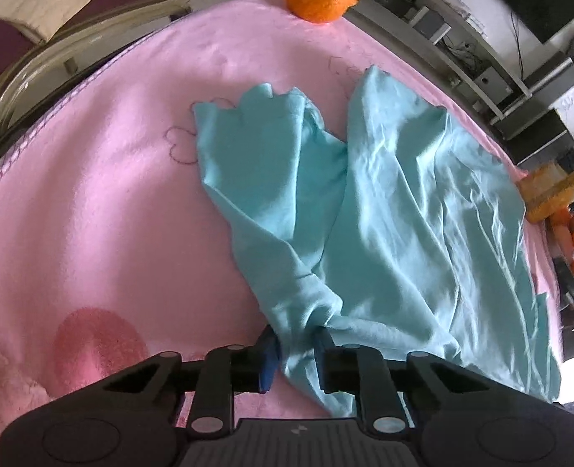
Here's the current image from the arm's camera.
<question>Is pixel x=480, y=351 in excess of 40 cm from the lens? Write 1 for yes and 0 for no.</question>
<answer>0</answer>
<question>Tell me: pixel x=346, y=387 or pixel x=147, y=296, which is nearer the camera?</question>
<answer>That's pixel x=346, y=387.</answer>
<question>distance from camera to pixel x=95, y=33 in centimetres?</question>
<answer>Roughly 17.4 cm from the viewpoint.</answer>
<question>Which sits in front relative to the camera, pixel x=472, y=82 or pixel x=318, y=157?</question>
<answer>Pixel x=318, y=157 is closer.</answer>
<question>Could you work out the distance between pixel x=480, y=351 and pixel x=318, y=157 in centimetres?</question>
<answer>Around 20.7 cm, point to point.</answer>
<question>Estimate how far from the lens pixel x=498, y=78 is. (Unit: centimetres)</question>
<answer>That's 161.0 cm.</answer>
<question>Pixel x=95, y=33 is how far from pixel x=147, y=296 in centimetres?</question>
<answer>Close to 21.6 cm.</answer>
